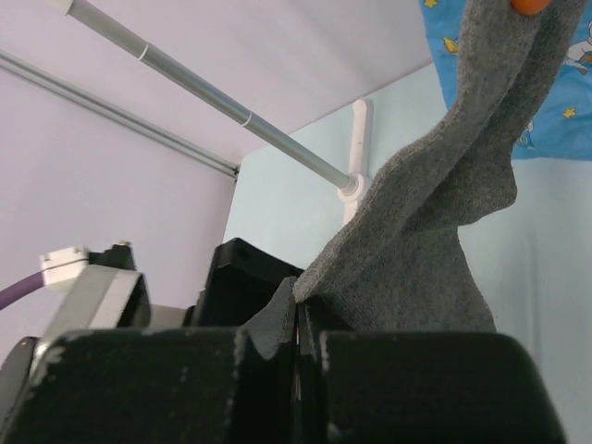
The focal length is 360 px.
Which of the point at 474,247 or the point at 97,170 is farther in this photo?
the point at 97,170

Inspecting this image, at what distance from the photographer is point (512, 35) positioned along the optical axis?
0.336ft

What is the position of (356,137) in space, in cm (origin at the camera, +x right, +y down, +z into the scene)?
(11.7, -18.5, 65.3)

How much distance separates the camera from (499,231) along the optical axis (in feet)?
1.44

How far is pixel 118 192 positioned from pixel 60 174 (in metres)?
0.13

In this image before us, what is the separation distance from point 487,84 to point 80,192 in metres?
0.92

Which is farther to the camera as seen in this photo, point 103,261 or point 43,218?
point 43,218

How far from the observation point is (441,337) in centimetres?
3.6

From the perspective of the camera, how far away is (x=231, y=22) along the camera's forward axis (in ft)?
2.00

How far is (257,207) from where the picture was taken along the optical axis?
88.2 centimetres

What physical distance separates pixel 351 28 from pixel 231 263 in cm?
54.5

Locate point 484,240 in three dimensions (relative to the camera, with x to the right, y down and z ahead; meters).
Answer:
(0.243, 0.003, 0.449)

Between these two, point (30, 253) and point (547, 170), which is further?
point (30, 253)

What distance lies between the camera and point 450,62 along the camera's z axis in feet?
1.25

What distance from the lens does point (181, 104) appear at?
0.86m

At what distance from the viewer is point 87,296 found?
14.4cm

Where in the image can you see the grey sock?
[435,231]

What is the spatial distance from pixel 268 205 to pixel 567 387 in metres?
0.64
